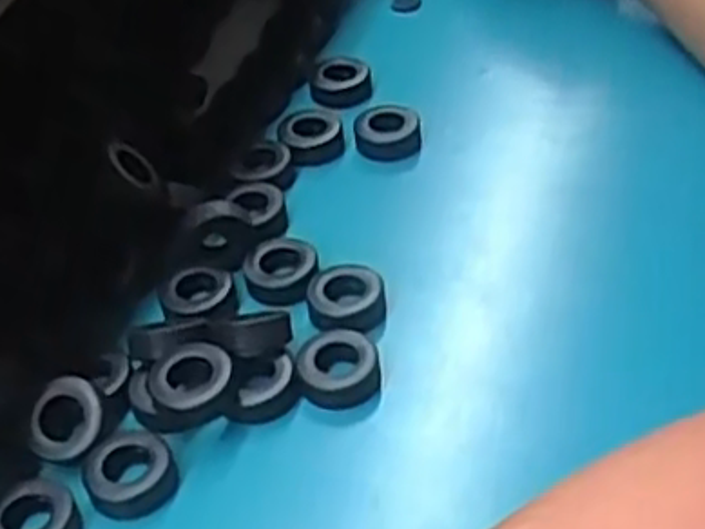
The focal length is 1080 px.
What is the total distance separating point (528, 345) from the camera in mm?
544

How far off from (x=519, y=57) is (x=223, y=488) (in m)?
0.397

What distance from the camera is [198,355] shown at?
48.9 cm

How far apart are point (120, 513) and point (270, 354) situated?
99mm

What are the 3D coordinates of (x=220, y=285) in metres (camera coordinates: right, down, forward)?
(-0.068, 0.011, 0.558)

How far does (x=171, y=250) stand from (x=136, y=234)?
2.7 centimetres

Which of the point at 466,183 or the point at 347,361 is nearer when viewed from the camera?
the point at 347,361

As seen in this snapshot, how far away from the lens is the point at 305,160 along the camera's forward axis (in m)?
0.644

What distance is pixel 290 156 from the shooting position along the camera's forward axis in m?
0.641

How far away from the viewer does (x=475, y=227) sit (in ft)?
1.952

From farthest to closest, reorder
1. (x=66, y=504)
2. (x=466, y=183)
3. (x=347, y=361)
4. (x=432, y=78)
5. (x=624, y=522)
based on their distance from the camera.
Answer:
(x=432, y=78) → (x=466, y=183) → (x=347, y=361) → (x=66, y=504) → (x=624, y=522)

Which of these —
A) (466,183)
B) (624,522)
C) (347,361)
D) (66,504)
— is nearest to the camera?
(624,522)

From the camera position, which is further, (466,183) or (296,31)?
(296,31)

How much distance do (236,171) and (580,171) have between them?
0.204 meters

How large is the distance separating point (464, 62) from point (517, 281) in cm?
19.9

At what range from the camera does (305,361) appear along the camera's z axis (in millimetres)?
493

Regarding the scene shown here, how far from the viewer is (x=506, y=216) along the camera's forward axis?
24.01 inches

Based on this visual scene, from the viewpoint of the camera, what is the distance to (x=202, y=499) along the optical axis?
0.459m

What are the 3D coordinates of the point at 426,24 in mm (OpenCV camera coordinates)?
(54, -174, 787)

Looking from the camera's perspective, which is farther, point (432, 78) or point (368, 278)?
point (432, 78)

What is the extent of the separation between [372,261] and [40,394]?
0.171 meters

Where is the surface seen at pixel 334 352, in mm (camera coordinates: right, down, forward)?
(-8, 41, 500)

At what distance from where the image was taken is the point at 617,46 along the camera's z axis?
725 mm
